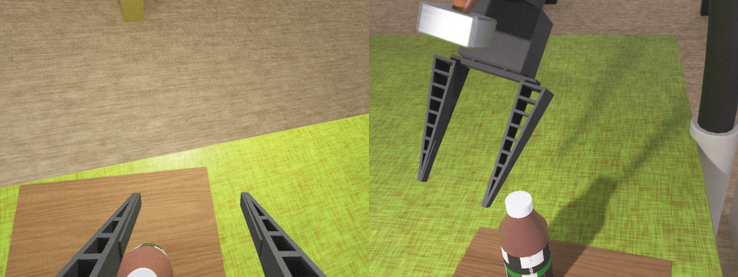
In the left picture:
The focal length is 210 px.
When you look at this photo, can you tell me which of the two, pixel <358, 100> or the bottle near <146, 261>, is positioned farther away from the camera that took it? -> pixel <358, 100>
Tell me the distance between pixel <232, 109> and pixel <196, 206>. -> 1.06 m
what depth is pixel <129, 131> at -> 1.19 m
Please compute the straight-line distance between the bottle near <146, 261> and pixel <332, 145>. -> 0.43 m
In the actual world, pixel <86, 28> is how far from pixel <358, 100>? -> 1.97 m
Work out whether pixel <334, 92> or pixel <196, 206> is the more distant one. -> pixel <334, 92>
